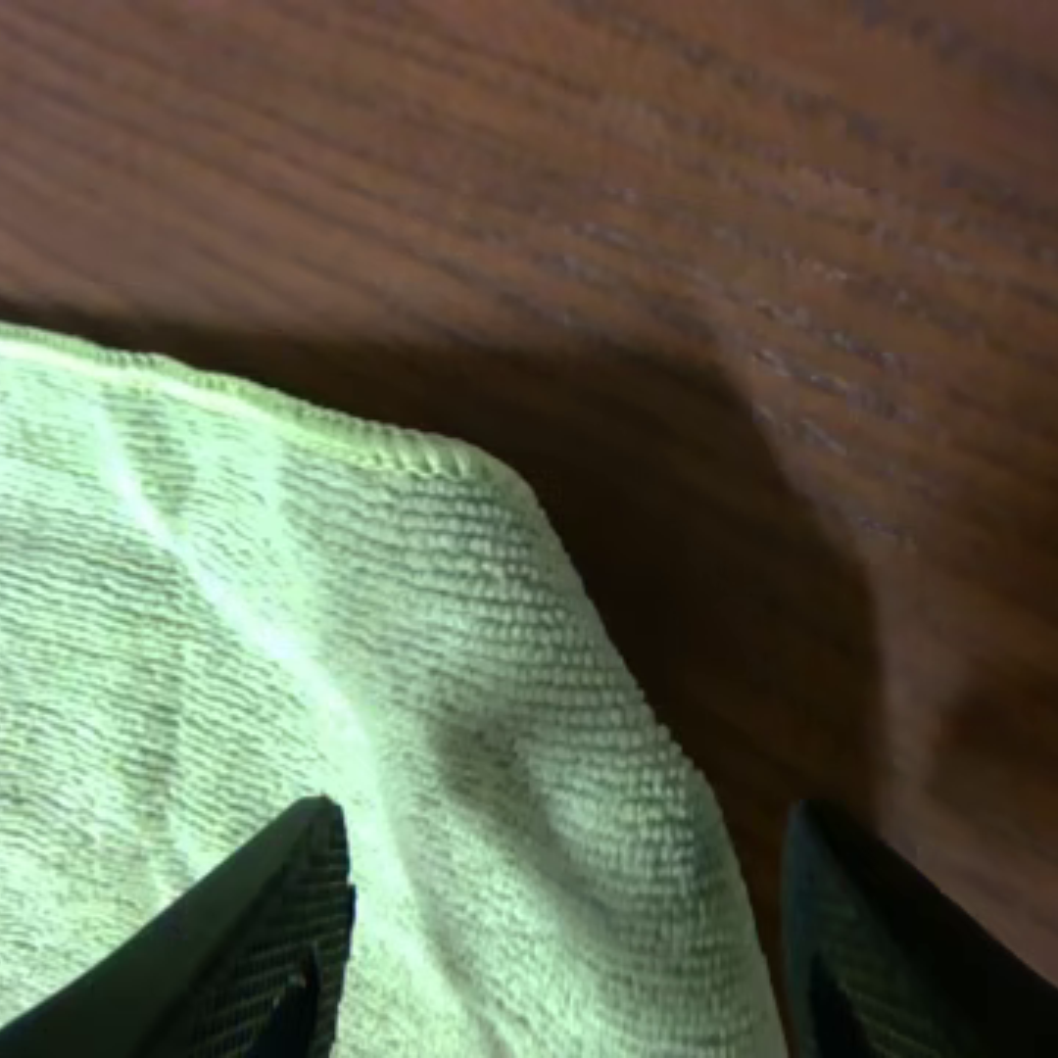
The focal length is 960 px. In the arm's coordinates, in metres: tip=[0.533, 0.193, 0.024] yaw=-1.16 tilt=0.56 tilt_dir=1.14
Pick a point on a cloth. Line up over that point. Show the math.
Cloth: at (98, 601)
Where the gripper would land: (623, 812)
Gap right in the image ≈ -0.098 m
Gap up in the image ≈ 0.021 m
Image right, in the arm's axes = (cos(yaw), sin(yaw)) = (cos(-1.16), sin(-1.16)) = (0.399, -0.917)
Image up, in the arm's axes = (-sin(yaw), cos(yaw)) = (0.917, 0.399)
Move = gap right * image right + gap up * image up = -0.098 * (0.399, -0.917) + 0.021 * (0.917, 0.399) = (-0.020, 0.098) m
Goal = tip + move = (0.533, 0.193) + (-0.020, 0.098) = (0.513, 0.291) m
Distance to move = sqrt((-0.020)^2 + 0.098^2) = 0.100 m
Lined up already (within 0.02 m)? 0.100 >= 0.02, so no
